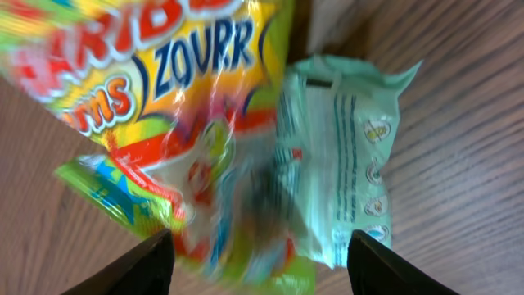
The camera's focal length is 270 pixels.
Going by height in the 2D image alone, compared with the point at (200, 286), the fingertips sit higher.
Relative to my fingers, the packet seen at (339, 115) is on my right.
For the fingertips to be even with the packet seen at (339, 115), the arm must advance 3.2 cm.
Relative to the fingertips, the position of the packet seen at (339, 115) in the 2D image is higher.
